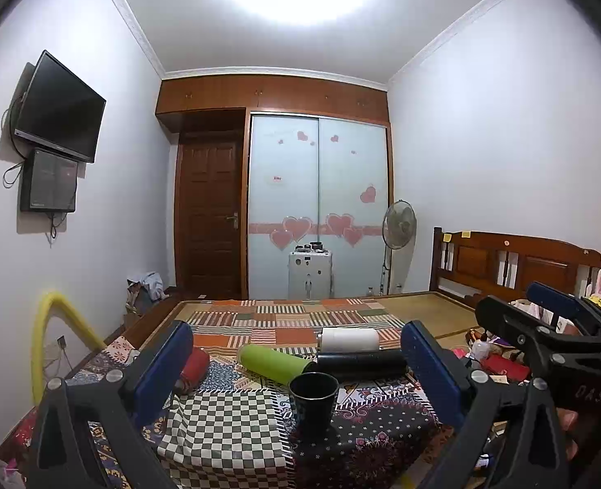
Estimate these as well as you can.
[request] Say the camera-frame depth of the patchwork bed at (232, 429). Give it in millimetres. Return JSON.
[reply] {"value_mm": 307}
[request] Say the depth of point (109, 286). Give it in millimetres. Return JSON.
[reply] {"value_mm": 1450}
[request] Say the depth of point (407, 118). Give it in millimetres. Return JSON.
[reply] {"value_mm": 2141}
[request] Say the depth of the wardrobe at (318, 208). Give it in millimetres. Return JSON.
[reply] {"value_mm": 2472}
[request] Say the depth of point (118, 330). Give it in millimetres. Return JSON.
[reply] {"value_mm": 1484}
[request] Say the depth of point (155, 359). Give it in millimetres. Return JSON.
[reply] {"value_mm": 74}
